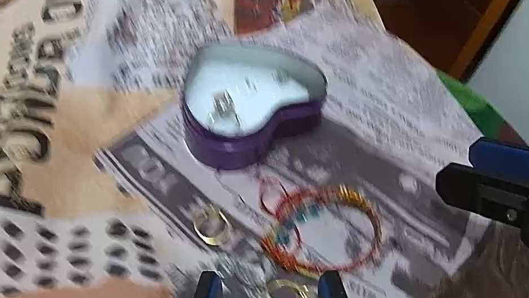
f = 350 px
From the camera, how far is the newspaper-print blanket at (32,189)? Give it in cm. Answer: 15.3
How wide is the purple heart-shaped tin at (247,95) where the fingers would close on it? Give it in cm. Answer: 9.3
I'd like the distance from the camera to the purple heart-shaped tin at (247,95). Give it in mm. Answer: 229
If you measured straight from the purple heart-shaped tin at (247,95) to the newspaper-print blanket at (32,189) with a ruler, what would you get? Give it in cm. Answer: 15.0
